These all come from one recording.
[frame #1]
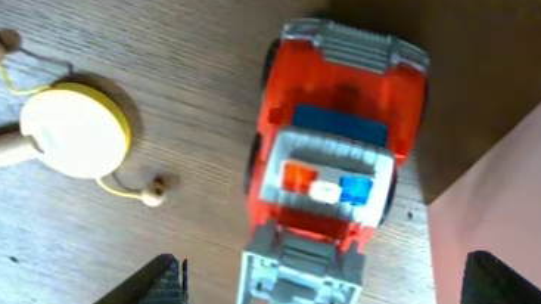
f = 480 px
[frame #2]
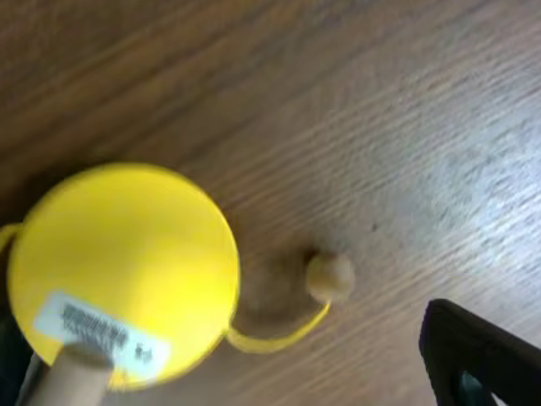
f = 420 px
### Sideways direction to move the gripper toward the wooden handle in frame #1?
left

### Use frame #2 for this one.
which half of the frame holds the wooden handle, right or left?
left

